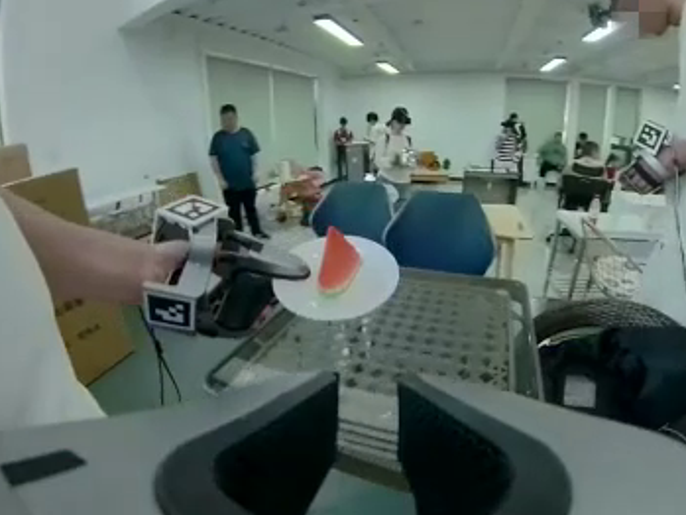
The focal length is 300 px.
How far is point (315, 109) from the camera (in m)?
6.178
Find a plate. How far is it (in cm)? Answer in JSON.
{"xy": [360, 289], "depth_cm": 34.2}
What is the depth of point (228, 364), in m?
0.566
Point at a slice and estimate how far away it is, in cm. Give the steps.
Position in the image: (335, 256)
Edges: (334, 295), (345, 237)
Span in pixels = sqrt((345 - 334)^2 + (295 - 237)^2) = 59 px
Actual span ≈ 6.9 cm
Depth = focal length * actual span / span in pixels = 300 * 6.9 / 59 = 35.1 cm
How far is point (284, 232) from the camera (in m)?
3.947
